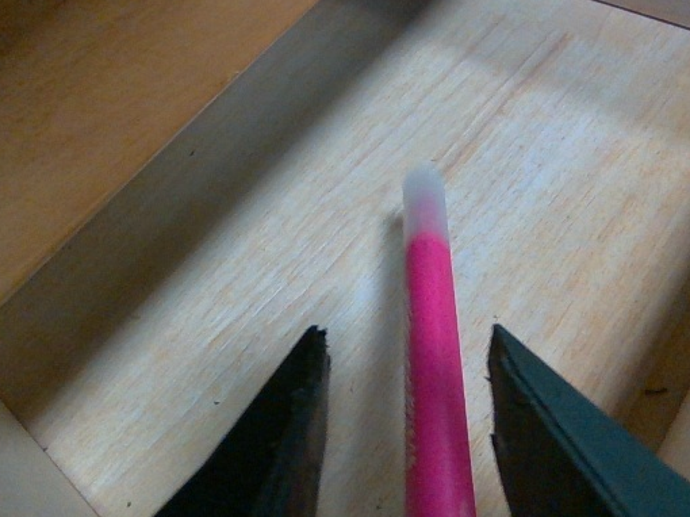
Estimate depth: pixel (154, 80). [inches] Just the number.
4.9
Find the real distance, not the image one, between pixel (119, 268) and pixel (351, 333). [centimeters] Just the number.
11.4
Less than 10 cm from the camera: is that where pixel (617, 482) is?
Yes.
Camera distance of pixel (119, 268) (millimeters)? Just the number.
250
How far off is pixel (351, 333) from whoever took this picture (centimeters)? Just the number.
21.8
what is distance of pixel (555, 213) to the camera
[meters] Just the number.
0.228
